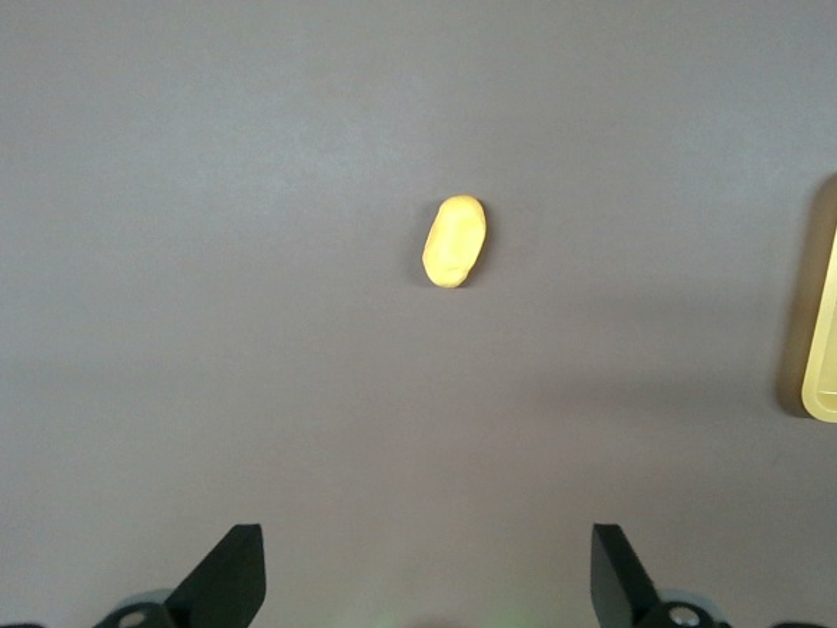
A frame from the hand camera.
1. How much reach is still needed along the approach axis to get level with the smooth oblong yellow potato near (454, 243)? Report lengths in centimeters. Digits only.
39.3
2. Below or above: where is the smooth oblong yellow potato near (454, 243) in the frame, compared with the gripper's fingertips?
above
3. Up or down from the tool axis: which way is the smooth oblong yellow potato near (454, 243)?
up
